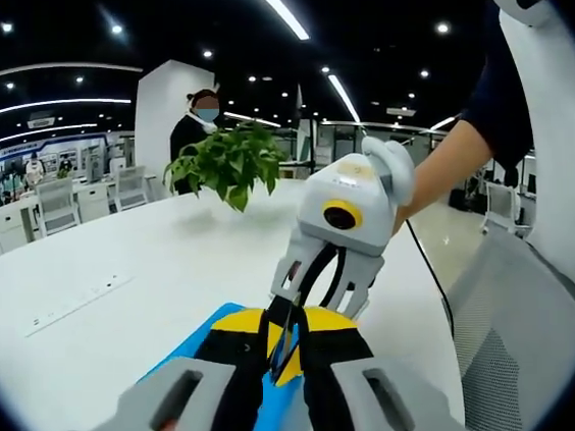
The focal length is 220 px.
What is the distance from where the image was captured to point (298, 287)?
0.164 m

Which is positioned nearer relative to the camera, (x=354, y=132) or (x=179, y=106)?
(x=179, y=106)

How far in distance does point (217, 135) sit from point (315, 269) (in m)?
0.632

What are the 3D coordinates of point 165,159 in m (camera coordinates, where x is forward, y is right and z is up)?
(2.684, -1.757, 0.808)

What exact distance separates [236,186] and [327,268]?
0.358 meters

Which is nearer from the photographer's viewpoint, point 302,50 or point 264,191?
point 264,191

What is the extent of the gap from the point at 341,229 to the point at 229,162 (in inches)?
18.95

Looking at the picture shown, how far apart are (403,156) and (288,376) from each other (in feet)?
0.587

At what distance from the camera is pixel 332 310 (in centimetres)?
15.1

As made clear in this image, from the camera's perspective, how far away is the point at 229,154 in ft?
1.879

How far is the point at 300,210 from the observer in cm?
16.2

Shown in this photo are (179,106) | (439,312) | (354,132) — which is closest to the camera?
(439,312)

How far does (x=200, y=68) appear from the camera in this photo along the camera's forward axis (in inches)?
112.03

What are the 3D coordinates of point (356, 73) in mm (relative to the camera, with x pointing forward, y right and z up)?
(3531, 1421, 2868)

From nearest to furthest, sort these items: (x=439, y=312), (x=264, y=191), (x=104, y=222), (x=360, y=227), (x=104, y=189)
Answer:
(x=360, y=227) → (x=439, y=312) → (x=104, y=222) → (x=264, y=191) → (x=104, y=189)

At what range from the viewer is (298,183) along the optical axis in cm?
166.2

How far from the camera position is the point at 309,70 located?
3.538 metres

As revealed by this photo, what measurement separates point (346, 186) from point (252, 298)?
10.89 inches

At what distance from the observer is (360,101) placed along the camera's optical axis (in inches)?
185.97

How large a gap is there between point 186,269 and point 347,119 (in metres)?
5.713

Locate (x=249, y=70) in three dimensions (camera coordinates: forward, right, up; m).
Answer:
(3.428, -0.720, 2.788)

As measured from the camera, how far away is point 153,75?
248.2cm

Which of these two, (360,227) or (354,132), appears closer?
(360,227)
